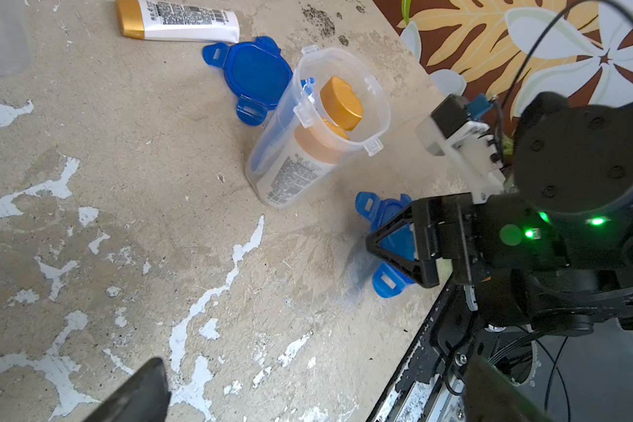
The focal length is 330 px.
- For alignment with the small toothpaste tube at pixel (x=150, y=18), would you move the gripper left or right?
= left
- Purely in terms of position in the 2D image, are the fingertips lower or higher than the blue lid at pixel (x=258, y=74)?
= lower
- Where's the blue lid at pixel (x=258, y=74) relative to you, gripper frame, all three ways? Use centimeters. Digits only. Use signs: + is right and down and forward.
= [-6.8, -2.6, 34.2]
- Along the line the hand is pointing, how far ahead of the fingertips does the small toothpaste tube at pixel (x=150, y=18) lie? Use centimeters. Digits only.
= 30.0
